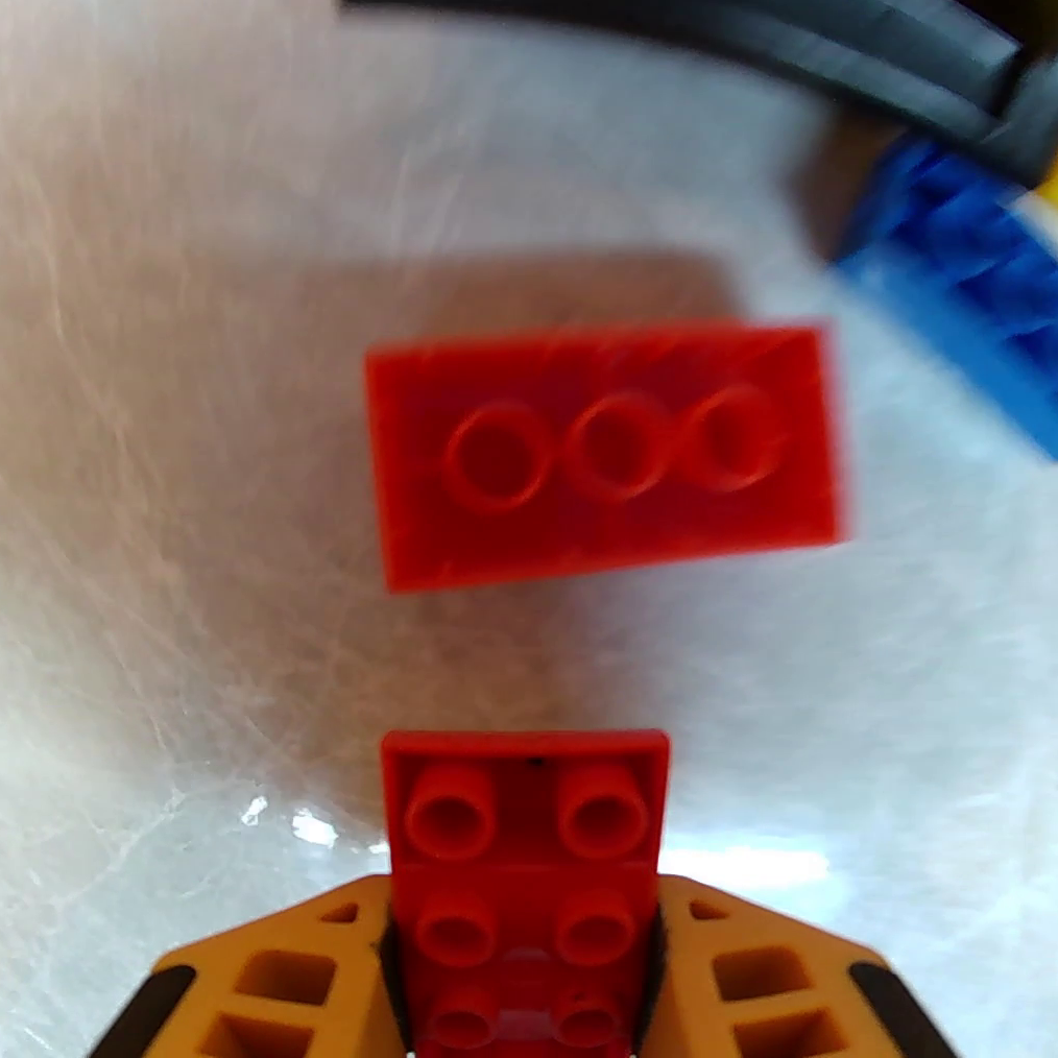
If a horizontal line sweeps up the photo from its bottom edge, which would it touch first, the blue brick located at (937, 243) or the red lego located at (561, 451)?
the red lego
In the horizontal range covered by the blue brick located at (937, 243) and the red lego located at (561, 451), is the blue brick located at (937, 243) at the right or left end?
right
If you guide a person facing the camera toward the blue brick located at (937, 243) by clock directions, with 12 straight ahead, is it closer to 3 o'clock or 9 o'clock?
9 o'clock
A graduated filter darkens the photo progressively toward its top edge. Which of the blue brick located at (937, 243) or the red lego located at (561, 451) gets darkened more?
the blue brick
